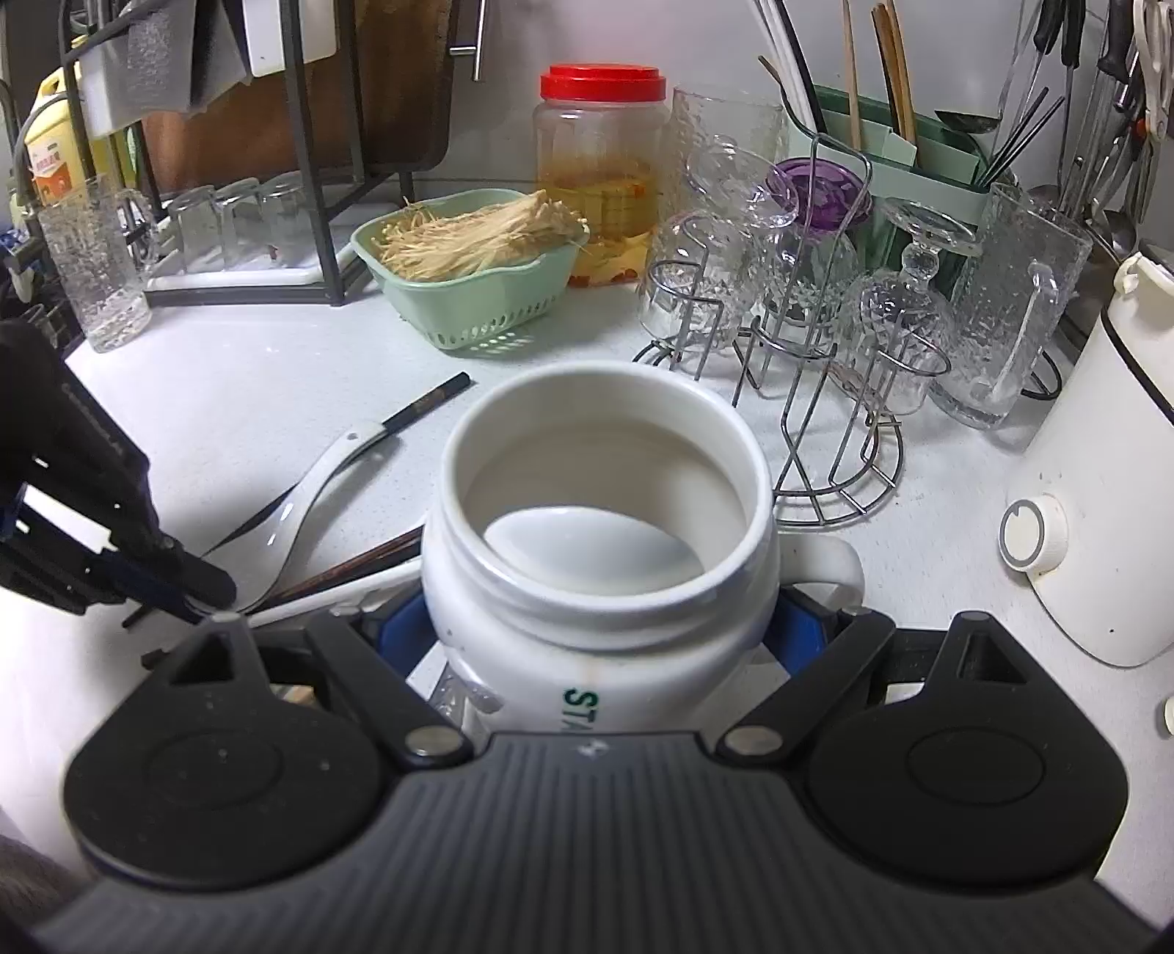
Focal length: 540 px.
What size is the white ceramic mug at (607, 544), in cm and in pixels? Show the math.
Real span ≈ 7.2 cm
Edges: (448, 659), (755, 439)
Span in pixels = √((755 - 448)² + (659 - 439)²) = 378 px
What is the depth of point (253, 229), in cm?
38.8
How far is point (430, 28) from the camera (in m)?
0.310
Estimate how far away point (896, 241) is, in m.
0.241
